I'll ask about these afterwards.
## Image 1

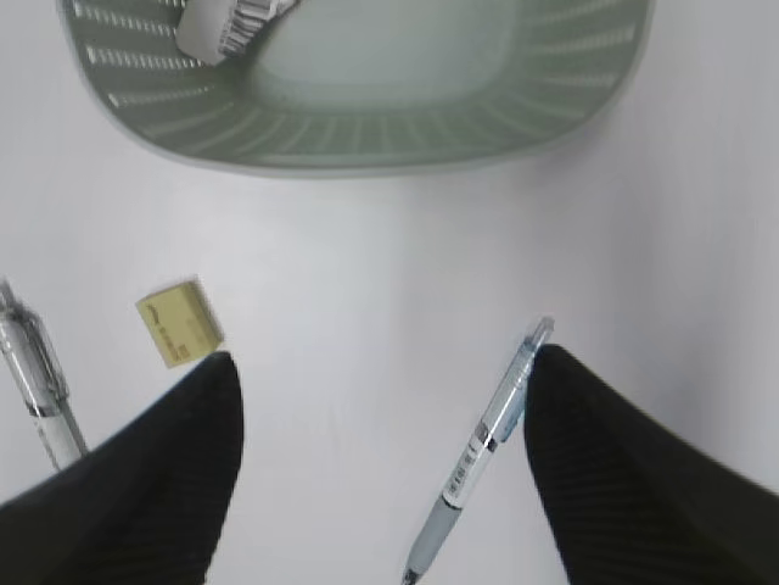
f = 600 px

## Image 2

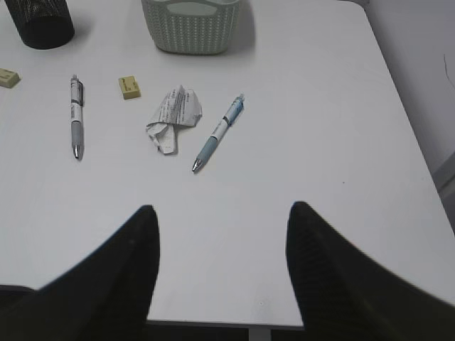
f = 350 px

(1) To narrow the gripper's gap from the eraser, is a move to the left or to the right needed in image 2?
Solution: Left.
